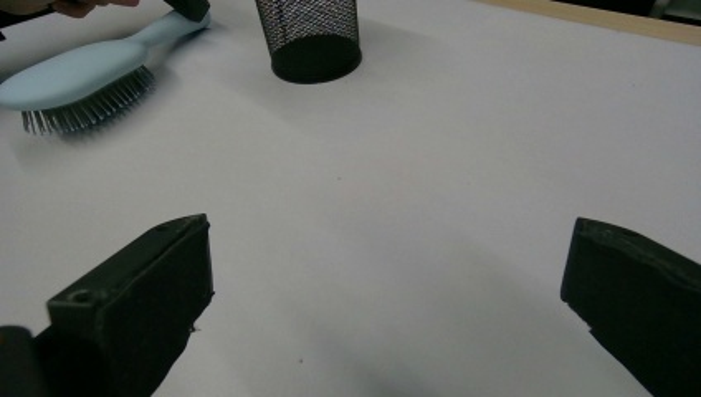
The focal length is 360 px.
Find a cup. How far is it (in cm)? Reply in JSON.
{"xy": [309, 27], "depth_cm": 28.1}
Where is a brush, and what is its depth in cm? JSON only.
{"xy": [76, 91], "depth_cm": 26.4}
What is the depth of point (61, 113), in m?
0.273
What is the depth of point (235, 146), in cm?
25.8
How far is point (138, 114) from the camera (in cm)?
29.9
